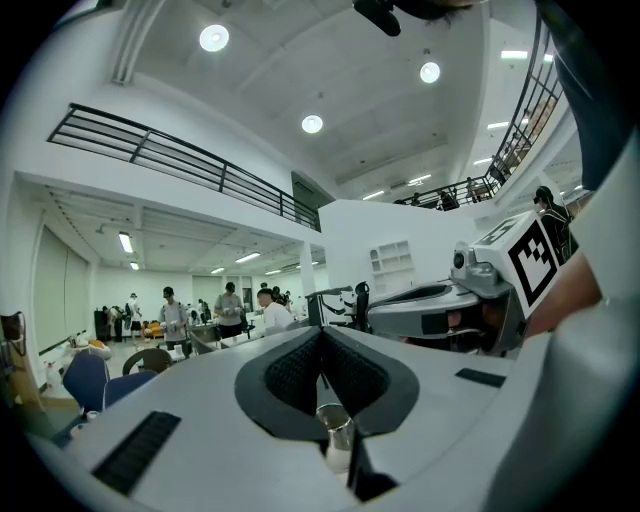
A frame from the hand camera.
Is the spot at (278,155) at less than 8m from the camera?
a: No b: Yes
b
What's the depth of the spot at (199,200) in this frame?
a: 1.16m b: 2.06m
b
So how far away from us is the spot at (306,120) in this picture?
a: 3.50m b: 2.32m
a
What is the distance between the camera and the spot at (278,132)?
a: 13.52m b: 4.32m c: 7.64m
b
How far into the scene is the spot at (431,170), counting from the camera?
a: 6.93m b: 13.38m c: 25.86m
a
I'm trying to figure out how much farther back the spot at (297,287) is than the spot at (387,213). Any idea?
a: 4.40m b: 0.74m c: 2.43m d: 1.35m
a
